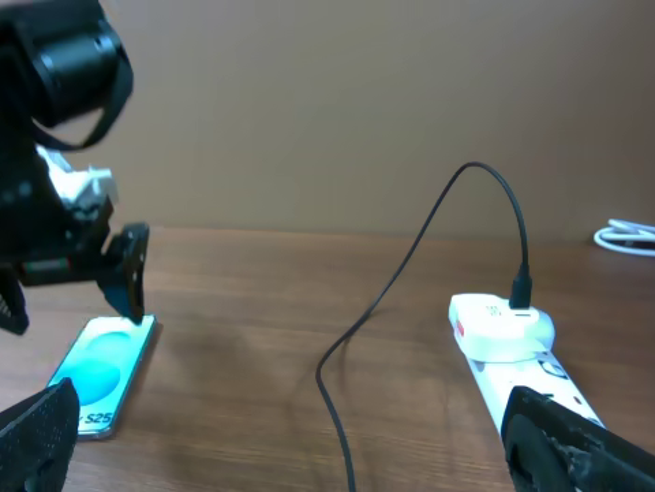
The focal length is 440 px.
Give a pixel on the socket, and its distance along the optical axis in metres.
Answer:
[513,340], 0.345 metres

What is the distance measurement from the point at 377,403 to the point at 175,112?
456 millimetres

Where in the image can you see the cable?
[385, 293]

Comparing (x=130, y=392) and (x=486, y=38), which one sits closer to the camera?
(x=130, y=392)

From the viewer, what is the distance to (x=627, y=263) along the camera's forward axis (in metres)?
0.570

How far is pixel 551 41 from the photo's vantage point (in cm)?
52.5

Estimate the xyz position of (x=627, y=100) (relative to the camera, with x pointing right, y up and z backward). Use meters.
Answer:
(0.351, 0.171, -0.547)

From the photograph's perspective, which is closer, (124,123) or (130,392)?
(130,392)

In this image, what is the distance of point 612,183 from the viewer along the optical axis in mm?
591

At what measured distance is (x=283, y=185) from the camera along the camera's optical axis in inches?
24.42

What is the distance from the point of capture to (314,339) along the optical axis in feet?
1.372

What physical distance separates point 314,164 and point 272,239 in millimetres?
119

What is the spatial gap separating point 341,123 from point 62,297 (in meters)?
0.397

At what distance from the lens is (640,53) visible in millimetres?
525

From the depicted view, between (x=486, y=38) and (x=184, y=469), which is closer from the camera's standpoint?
(x=184, y=469)

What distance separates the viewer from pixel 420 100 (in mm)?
561

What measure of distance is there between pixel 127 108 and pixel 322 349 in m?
0.431

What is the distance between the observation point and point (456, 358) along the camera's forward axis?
15.67 inches

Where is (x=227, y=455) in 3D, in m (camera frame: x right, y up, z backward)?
(-0.069, -0.144, -0.298)
